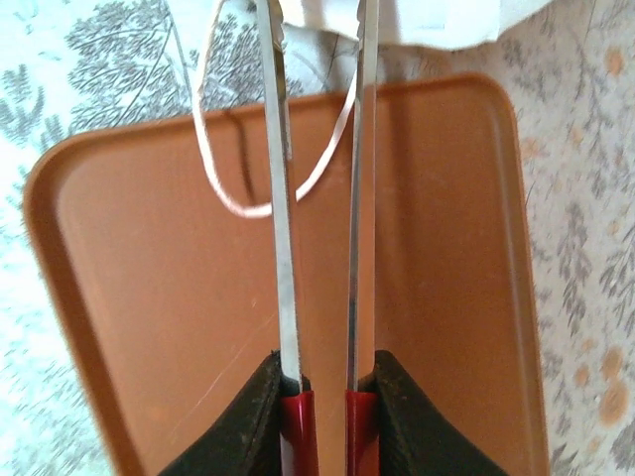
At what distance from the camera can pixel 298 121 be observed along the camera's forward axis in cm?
20.0

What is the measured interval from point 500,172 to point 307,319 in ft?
0.53

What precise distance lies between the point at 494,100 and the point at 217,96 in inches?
6.77

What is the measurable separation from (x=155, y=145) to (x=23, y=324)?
0.10 m

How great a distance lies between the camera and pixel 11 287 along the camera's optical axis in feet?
0.55

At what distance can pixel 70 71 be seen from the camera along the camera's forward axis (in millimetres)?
166

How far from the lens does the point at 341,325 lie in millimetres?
224

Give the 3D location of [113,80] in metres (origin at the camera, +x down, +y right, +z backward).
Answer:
(-0.072, -0.092, -0.172)

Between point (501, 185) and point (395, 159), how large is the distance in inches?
3.35

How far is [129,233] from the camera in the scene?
17.9 centimetres

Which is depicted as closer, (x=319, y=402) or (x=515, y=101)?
(x=319, y=402)

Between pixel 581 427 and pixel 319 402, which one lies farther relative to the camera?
pixel 581 427

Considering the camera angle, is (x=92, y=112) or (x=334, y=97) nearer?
(x=92, y=112)

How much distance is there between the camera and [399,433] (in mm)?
60

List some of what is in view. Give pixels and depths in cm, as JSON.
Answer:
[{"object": "flat brown tray", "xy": [446, 278], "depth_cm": 24.9}]

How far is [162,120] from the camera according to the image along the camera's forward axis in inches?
6.79

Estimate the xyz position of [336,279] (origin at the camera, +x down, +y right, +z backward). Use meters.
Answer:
(0.021, 0.010, -0.219)

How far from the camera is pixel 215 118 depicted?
0.18 m
